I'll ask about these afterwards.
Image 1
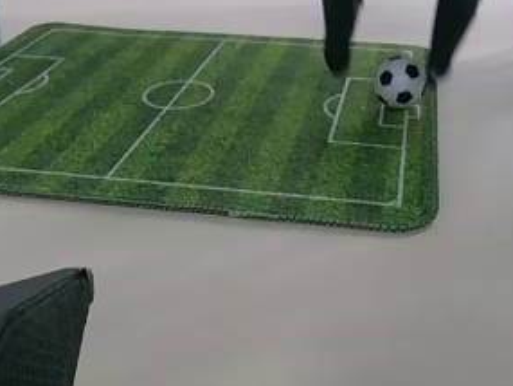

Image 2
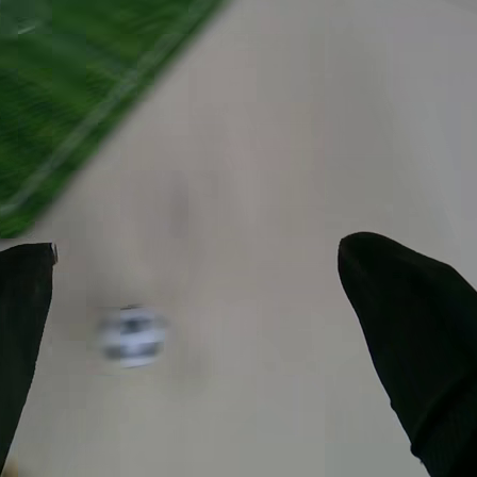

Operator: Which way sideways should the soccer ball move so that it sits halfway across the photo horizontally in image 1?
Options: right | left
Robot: left
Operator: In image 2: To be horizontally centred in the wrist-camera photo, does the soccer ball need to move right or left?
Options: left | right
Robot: right
